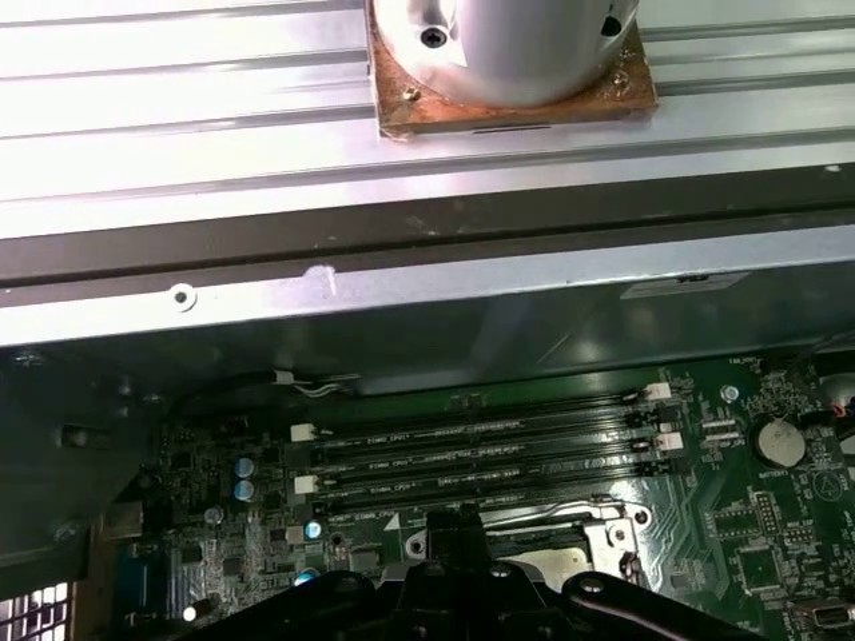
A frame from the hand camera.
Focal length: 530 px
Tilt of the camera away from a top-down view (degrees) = 17
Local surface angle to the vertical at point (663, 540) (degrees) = 89
